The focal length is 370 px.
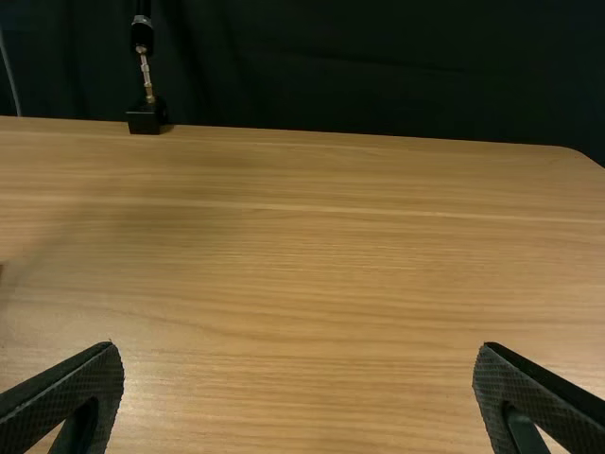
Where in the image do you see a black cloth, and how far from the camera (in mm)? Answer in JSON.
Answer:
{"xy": [378, 76], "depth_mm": 647}

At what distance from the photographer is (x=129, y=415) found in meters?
0.222

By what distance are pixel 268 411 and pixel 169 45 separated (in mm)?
648

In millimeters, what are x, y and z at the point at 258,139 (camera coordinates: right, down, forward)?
(-59, -138, 570)

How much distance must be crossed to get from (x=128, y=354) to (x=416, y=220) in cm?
31.1

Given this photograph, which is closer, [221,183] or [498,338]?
[498,338]

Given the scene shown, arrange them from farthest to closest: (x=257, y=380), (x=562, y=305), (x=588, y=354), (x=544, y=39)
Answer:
1. (x=544, y=39)
2. (x=562, y=305)
3. (x=588, y=354)
4. (x=257, y=380)

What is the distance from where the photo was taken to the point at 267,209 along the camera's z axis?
0.413m

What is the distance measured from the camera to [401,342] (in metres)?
0.276

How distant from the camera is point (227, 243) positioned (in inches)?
14.20

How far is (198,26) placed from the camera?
63.2 cm

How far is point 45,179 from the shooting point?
44.2 centimetres

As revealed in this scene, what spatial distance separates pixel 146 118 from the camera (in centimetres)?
55.2

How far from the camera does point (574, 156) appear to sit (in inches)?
22.89

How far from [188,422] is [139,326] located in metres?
0.088

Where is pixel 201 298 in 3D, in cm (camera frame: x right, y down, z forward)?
(-7.8, 5.7, 30.2)

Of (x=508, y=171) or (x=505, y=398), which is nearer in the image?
(x=505, y=398)
